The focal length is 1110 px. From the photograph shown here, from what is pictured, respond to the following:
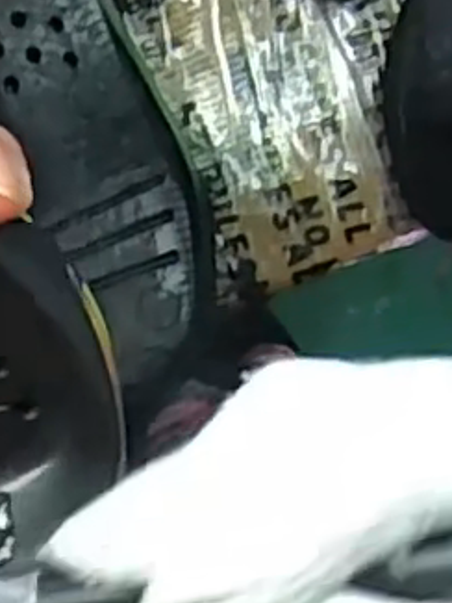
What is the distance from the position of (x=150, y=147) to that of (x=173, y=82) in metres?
0.067

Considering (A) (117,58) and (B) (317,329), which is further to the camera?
(B) (317,329)

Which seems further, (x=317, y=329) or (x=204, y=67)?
(x=317, y=329)

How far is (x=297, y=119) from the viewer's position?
1.812 feet

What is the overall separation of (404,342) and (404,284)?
2.68 inches

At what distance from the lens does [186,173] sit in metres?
0.501

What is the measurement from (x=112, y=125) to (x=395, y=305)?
0.841 m

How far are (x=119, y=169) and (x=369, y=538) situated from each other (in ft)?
1.111

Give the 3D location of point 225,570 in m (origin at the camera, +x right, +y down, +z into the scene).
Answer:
(0.000, 0.044, 0.183)

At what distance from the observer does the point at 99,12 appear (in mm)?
491

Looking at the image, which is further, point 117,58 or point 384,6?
point 384,6

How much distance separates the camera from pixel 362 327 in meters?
1.318

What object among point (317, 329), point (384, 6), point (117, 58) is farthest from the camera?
point (317, 329)

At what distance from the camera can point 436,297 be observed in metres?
1.281

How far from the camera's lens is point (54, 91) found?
19.47 inches

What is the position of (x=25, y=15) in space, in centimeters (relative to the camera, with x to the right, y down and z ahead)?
(-8.9, -12.7, 48.9)

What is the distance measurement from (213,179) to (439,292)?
76.4 cm

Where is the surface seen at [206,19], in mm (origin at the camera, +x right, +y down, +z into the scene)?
(-10, -139, 553)

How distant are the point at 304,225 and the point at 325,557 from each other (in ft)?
1.237

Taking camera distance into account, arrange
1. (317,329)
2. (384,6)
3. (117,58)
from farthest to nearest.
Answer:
(317,329) > (384,6) > (117,58)

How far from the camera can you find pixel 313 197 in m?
0.552

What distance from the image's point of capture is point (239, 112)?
21.82 inches

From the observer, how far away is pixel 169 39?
554 millimetres
